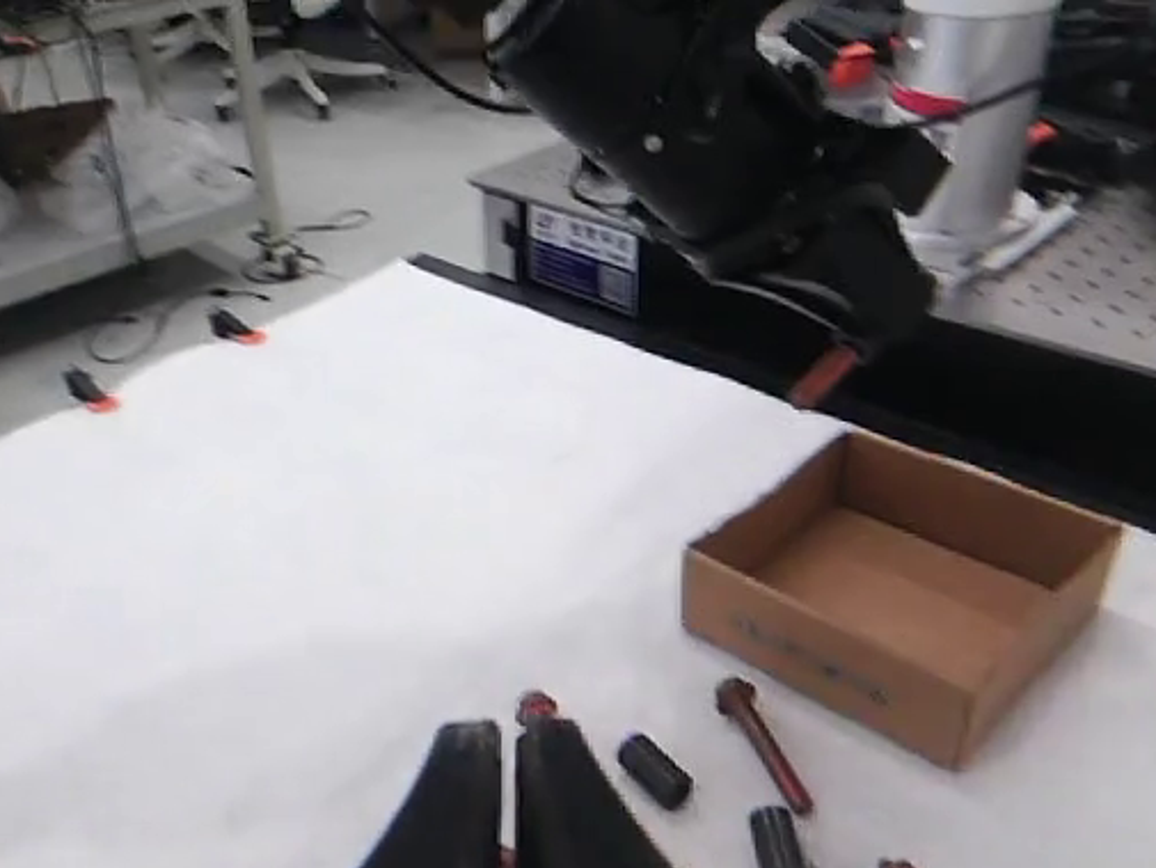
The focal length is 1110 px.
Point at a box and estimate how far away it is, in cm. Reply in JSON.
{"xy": [898, 582], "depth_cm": 57.2}
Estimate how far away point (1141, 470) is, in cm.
64.6
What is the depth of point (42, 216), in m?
2.662
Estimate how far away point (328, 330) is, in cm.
86.2
